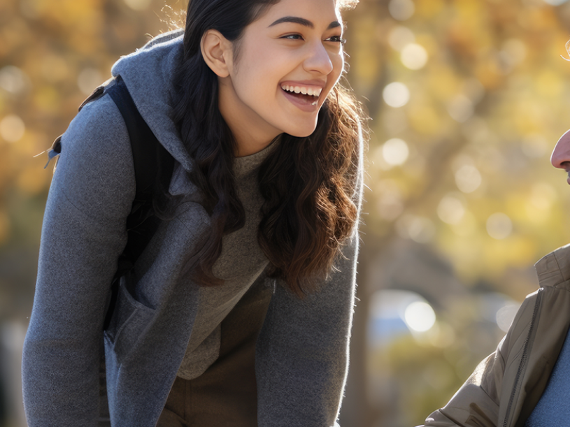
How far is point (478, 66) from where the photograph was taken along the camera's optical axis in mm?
5982

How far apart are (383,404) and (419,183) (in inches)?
168

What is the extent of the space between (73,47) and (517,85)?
2.91 meters

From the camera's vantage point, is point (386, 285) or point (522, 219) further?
point (386, 285)

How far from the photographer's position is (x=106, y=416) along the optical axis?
248 cm

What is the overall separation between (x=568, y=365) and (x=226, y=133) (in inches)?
33.2

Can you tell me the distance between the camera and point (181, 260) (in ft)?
7.39

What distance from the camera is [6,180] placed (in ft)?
31.1

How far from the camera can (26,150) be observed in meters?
7.34

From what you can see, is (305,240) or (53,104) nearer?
(305,240)

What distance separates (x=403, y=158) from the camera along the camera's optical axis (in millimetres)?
7250

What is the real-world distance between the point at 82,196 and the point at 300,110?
45cm

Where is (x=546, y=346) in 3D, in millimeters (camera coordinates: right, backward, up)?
(534, -2241, -272)

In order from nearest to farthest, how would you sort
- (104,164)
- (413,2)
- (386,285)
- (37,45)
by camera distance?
1. (104,164)
2. (413,2)
3. (37,45)
4. (386,285)

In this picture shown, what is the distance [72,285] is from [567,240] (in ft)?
27.7

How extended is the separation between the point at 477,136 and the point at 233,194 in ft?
18.7

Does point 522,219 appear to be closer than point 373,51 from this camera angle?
No

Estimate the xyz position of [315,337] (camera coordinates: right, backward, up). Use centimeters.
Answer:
(7, -250, -28)

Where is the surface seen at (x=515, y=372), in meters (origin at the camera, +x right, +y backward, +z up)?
(0.47, -2.27, -0.33)

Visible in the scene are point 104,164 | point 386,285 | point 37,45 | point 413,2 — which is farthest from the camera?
point 386,285

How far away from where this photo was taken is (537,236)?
9.16 meters

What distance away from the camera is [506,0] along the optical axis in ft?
18.0

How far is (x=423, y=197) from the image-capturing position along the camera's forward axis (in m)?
6.83
